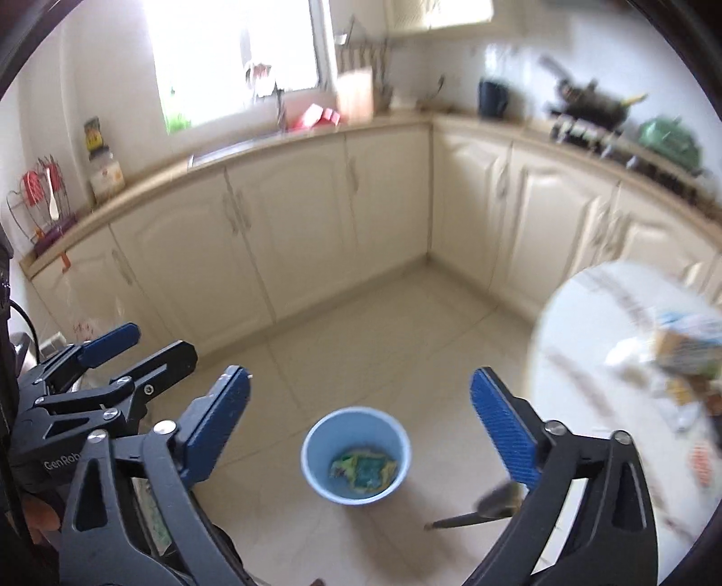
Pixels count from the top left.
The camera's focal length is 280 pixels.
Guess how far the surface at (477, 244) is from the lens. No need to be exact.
Approximately 113 centimetres
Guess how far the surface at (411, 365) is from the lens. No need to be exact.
Approximately 103 centimetres
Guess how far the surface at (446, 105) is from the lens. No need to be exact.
Approximately 146 centimetres
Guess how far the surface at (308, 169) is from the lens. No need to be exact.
Approximately 89 centimetres
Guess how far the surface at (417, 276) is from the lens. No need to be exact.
Approximately 144 centimetres
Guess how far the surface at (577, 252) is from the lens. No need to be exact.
Approximately 71 centimetres
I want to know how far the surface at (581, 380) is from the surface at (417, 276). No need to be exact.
Approximately 128 centimetres
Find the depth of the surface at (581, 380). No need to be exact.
Approximately 17 centimetres
